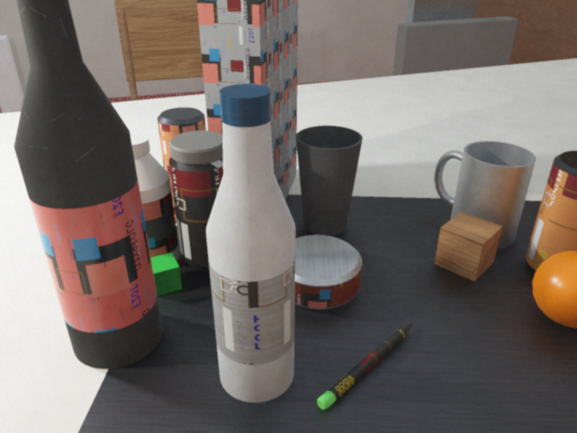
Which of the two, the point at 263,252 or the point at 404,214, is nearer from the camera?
the point at 263,252

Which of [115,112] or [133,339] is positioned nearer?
[115,112]

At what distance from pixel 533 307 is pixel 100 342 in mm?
391

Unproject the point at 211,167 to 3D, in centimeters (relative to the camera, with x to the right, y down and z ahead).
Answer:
(-7.3, -4.6, 47.3)

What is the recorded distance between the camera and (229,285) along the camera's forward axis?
329 mm

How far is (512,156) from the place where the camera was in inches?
22.47

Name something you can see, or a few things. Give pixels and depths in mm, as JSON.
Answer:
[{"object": "mug", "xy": [490, 184], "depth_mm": 528}, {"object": "pen", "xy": [361, 368], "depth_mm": 399}, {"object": "block", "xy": [166, 273], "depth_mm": 484}, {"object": "jar", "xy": [195, 189], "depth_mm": 478}]

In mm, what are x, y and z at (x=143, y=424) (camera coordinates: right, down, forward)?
(-105, 152, 364)

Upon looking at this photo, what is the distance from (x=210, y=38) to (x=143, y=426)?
33.6 centimetres

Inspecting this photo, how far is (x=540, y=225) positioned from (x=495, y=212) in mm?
48

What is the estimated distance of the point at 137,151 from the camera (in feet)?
1.554

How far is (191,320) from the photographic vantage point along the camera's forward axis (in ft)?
1.510

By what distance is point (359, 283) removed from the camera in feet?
1.599

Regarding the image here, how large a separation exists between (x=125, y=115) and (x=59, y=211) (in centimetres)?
67.9

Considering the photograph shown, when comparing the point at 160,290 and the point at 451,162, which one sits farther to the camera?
the point at 451,162

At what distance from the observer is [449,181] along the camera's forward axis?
71.5cm

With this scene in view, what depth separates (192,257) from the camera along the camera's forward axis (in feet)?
1.708

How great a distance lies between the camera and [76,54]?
318mm
